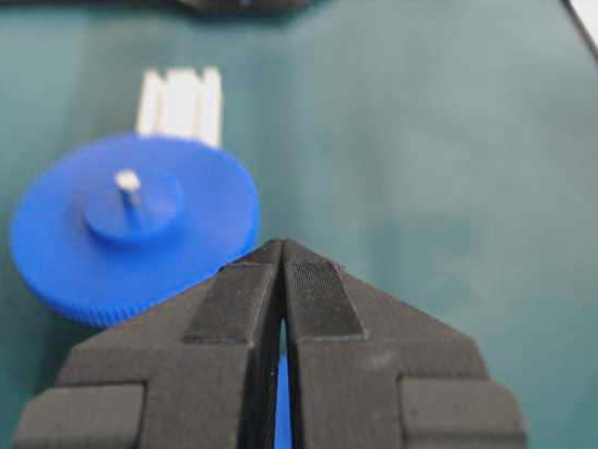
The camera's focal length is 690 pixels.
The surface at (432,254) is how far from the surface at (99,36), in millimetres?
403 mm
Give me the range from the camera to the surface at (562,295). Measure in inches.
18.0 in
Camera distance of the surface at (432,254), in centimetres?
48.2 cm
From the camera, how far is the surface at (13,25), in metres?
0.687 m
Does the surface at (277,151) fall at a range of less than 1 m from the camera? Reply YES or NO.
YES
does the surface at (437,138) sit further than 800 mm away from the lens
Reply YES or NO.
NO
